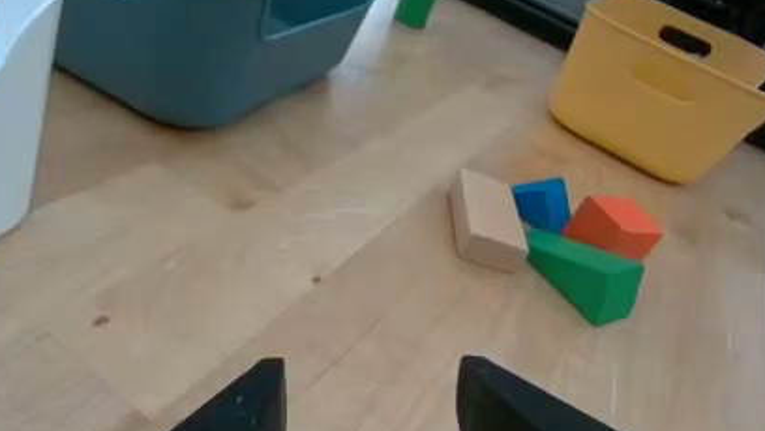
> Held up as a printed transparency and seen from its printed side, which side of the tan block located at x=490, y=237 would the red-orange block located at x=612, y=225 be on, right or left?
right
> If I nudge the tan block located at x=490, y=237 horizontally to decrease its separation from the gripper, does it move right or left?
left
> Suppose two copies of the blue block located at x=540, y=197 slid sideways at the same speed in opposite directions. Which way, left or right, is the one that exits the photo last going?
left
